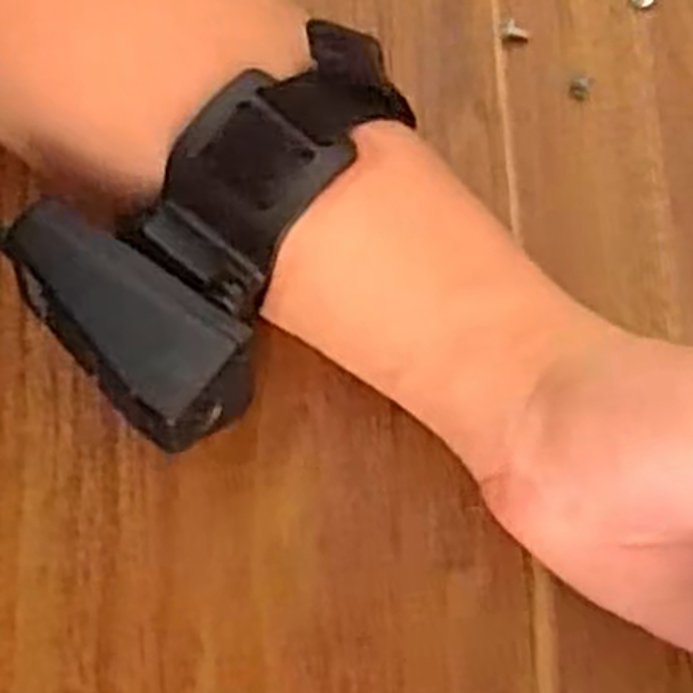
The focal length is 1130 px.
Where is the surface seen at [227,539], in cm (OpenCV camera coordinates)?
(-3.2, 5.4, 32.5)

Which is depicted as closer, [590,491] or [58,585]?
[590,491]

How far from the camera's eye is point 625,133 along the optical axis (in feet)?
1.12

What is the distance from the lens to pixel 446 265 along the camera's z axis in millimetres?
269

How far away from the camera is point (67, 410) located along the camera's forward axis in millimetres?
341

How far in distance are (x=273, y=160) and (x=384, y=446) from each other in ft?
0.30

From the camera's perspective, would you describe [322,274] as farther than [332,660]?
No

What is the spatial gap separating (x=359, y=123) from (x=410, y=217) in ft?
0.10

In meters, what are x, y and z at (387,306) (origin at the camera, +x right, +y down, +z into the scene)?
(0.010, -0.010, 0.276)

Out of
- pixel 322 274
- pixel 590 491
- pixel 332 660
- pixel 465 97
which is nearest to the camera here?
pixel 590 491

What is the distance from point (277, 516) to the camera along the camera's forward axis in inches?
12.82

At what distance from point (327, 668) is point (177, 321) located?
4.17 inches

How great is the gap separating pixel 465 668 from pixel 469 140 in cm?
15.6

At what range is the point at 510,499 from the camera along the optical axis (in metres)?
0.28

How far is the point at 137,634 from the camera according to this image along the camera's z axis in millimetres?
322

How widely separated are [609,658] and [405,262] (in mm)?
128

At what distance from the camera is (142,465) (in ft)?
1.09

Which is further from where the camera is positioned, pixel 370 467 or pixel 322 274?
pixel 370 467

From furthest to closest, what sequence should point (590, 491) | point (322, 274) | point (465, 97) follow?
point (465, 97)
point (322, 274)
point (590, 491)

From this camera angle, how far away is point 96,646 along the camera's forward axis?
0.32 meters

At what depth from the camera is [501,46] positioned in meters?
0.35

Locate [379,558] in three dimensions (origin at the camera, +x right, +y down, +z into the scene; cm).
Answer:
(1.0, 5.9, 32.1)
